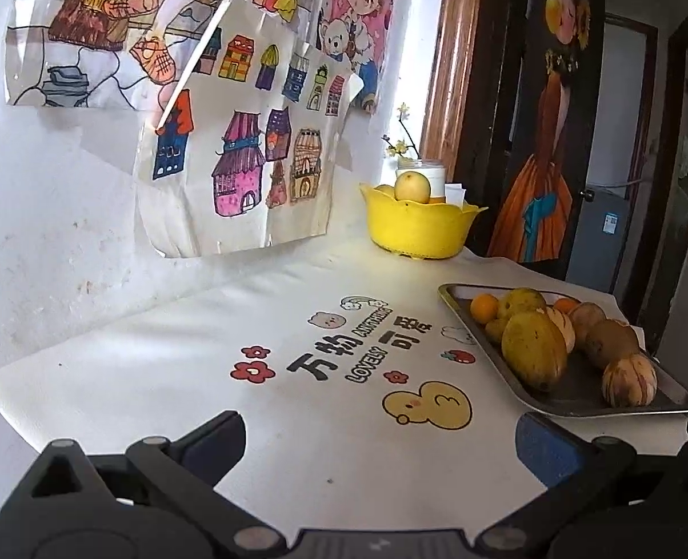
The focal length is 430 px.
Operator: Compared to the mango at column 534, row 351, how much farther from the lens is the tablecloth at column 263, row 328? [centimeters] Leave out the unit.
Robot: 5.8
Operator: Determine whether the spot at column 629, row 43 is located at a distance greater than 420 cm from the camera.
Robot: nope
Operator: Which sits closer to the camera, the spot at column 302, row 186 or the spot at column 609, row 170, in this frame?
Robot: spot at column 302, row 186
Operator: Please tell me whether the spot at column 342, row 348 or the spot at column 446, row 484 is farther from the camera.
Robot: spot at column 342, row 348
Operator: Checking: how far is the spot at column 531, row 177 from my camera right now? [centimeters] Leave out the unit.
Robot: 114.0
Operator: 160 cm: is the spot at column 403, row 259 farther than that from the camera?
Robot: nope
